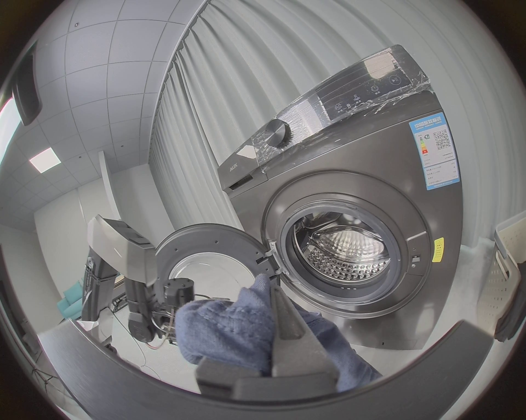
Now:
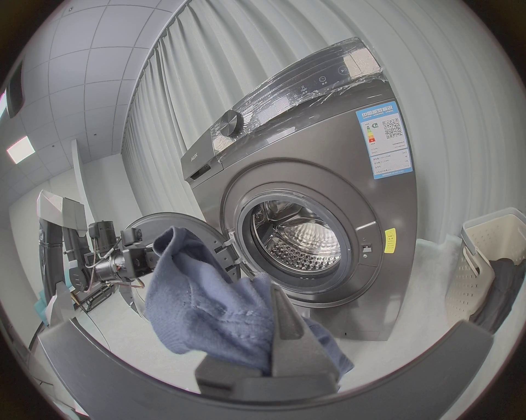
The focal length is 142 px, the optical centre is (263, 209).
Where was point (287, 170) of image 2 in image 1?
[339, 181]
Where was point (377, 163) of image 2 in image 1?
[430, 174]
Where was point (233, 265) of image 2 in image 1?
[274, 276]
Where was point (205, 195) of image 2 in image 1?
[246, 205]
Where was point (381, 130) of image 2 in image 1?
[432, 142]
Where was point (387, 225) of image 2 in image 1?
[437, 235]
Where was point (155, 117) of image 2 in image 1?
[181, 128]
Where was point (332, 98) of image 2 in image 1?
[386, 108]
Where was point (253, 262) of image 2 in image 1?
[294, 272]
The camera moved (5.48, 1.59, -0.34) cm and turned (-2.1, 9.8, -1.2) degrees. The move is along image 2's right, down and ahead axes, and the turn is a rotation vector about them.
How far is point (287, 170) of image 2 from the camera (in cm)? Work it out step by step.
Match in image 1: (339, 181)
Lens distortion: too large to triangulate
Depth by eye: about 27.3 cm
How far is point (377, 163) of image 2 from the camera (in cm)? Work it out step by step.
Match in image 1: (430, 174)
Lens distortion: too large to triangulate
Depth by eye: about 17.8 cm
